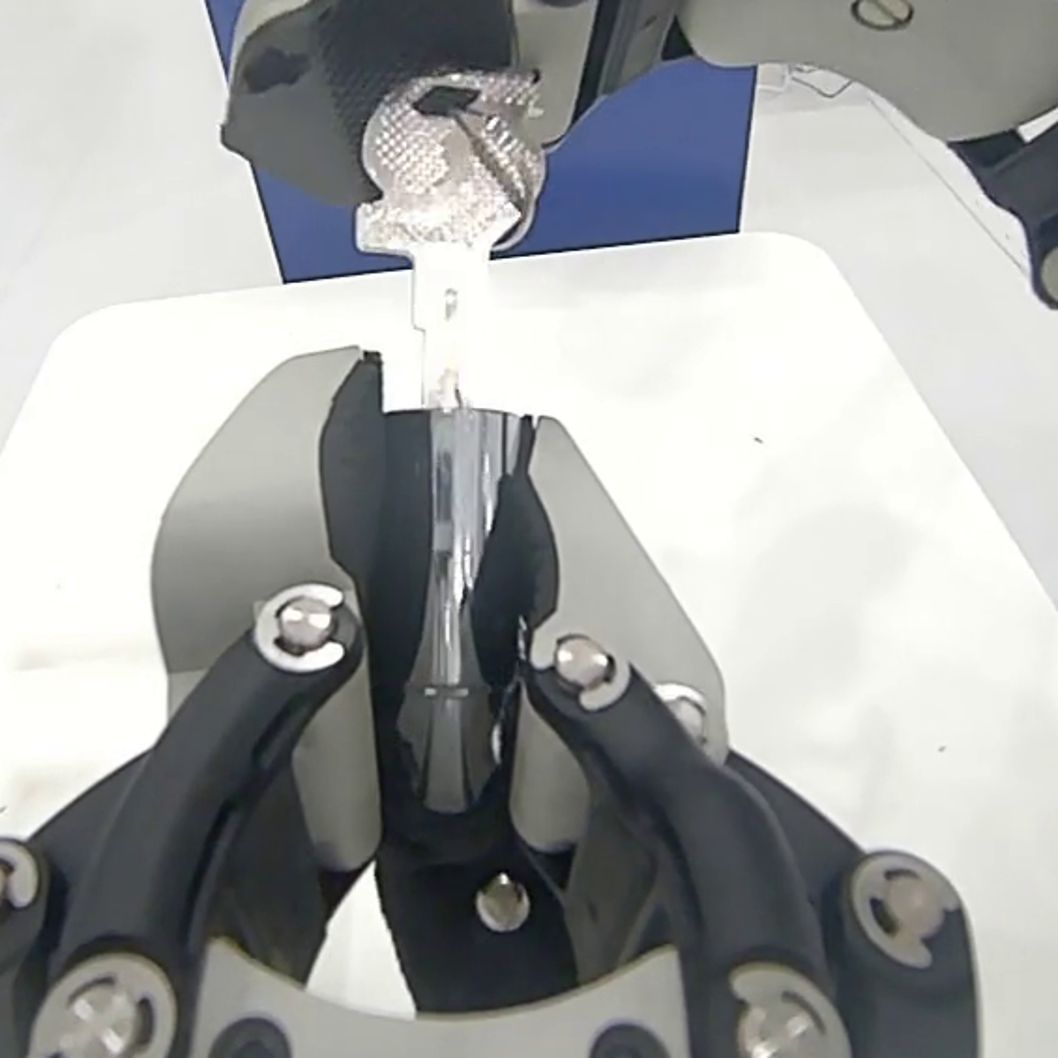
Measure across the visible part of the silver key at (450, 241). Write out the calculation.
Physical size ≈ 4.4 cm
Edges: (450, 72), (450, 409)
Size in the image = 409 - 72 = 337 px
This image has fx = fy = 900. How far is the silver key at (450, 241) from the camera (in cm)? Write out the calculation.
Distance = focal length · physical size / size in the image = 900 · 4.4 / 337 = 11.8 cm
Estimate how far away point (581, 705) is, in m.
0.082
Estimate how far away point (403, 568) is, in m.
0.108
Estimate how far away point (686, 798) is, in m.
0.076
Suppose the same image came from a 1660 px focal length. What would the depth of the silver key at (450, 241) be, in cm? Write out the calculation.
Distance = focal length · physical size / size in the image = 1660 · 4.4 / 337 = 21.7 cm
